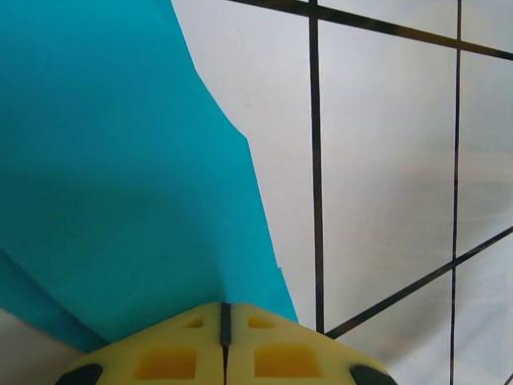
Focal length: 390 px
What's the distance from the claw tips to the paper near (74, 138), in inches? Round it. 2
